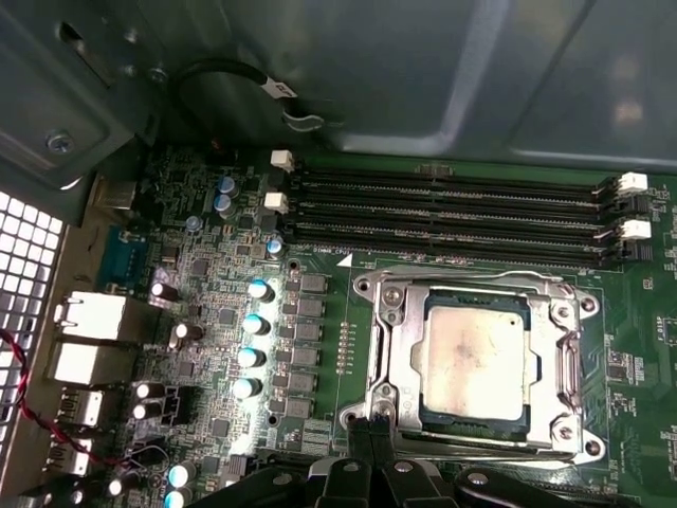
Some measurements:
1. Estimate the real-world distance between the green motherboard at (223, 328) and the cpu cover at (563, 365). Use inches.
6 inches.
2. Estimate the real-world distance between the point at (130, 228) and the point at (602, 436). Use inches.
9 inches.
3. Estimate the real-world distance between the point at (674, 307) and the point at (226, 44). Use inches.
8 inches.
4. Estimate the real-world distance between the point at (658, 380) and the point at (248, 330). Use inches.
7 inches.
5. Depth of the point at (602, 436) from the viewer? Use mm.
163 millimetres.
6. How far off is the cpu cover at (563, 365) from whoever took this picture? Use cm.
16 centimetres.
